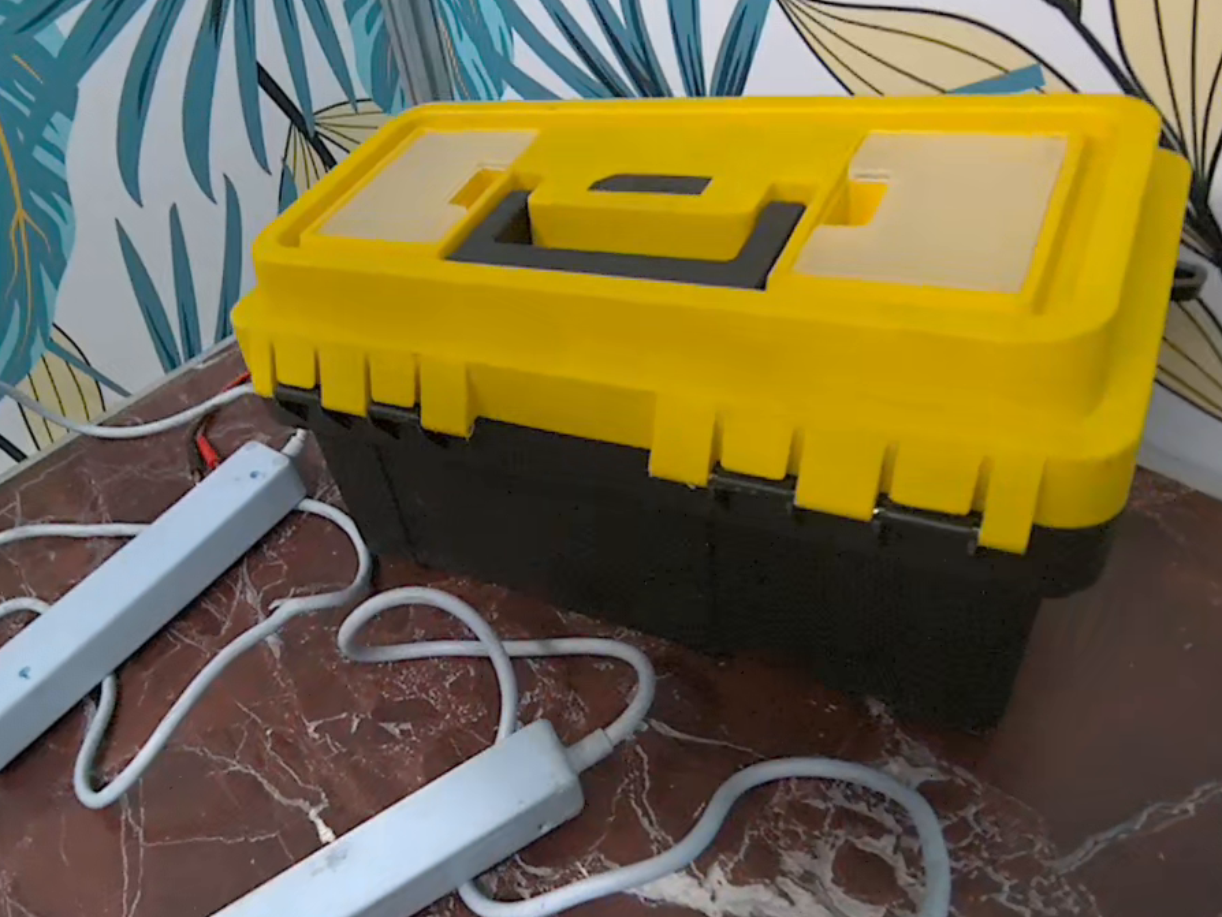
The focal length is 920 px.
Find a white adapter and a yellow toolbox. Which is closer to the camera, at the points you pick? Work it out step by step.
White adapter: at (502, 800), depth ≈ 35.0 cm
Yellow toolbox: at (721, 372), depth ≈ 30.7 cm
Depths: 30.7 < 35.0
Closer to the camera: yellow toolbox
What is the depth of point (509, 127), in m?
0.44
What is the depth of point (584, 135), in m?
0.41
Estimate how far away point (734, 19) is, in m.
0.55
